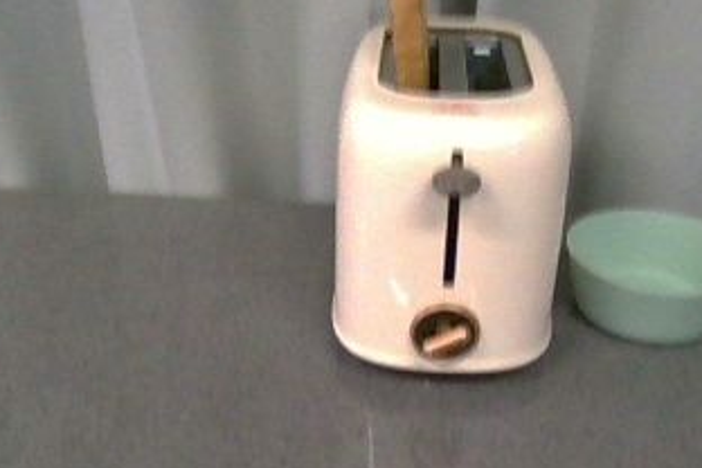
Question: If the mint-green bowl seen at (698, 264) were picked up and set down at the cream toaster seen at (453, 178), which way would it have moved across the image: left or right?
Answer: left

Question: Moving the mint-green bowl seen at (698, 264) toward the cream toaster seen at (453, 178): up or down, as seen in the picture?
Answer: up

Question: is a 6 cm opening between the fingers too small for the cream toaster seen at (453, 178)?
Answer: yes

